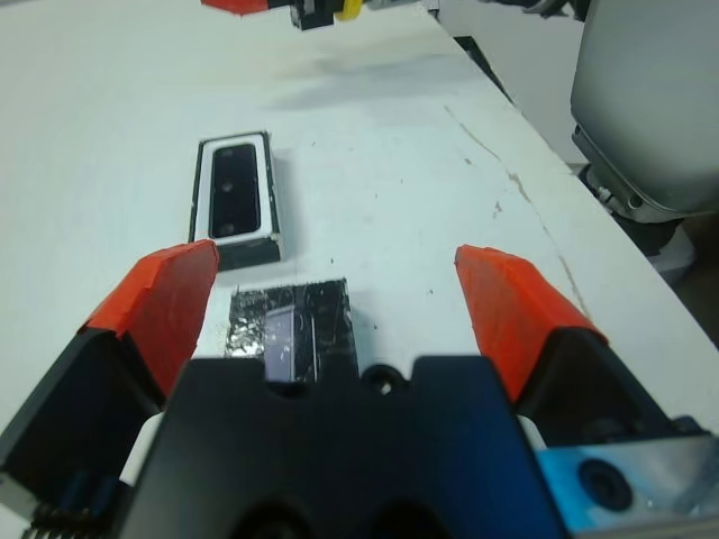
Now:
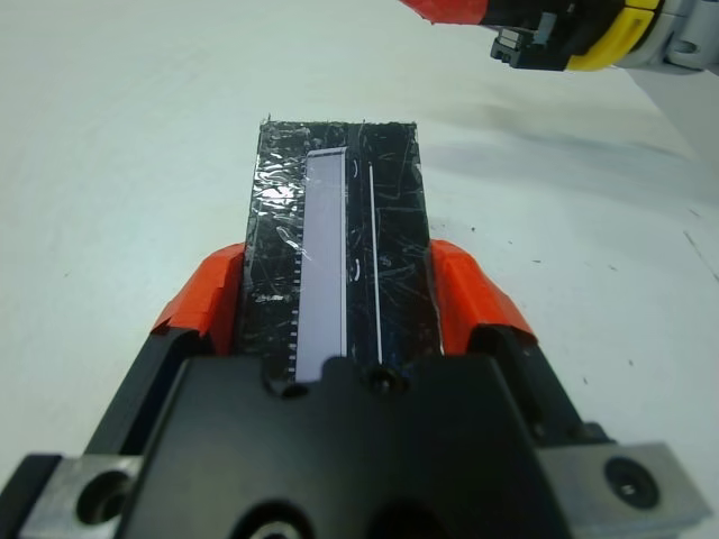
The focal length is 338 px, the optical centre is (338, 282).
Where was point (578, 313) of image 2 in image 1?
[371, 163]
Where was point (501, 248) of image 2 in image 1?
[328, 144]
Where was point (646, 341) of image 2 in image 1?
[409, 165]
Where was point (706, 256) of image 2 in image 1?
[455, 111]
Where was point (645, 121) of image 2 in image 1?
[430, 37]
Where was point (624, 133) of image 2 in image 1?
[412, 50]
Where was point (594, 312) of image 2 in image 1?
[381, 160]
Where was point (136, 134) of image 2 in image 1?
[80, 151]
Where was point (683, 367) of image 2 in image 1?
[429, 170]
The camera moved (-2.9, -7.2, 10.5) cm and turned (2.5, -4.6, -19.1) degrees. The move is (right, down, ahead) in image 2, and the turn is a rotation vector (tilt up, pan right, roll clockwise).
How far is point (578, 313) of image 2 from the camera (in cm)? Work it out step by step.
In image 1: (371, 163)
Lens distortion: small
Corrected for the turn = (371, 163) rotated by (-2.5, 4.6, 19.1) degrees = (433, 199)
Parallax in x = 433 - 578 = -145 px
Pixels from centre = 433 - 338 = 95 px
Depth = (focal length · move right - pixels from centre · move ahead) / parallax = (338 · (-2.9) - 95 · 10.5) / (-145) = (-980.2 - 997.5) / (-145) = -1977.7 / (-145) = 13.6 cm
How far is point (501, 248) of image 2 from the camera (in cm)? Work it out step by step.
In image 1: (328, 144)
Lens distortion: small
Corrected for the turn = (328, 144) rotated by (-2.5, 4.6, 19.1) degrees = (397, 169)
Parallax in x = 397 - 501 = -104 px
Pixels from centre = 397 - 338 = 59 px
Depth = (focal length · move right - pixels from centre · move ahead) / parallax = (338 · (-2.9) - 59 · 10.5) / (-104) = (-980.2 - 619.5) / (-104) = -1599.7 / (-104) = 15.4 cm
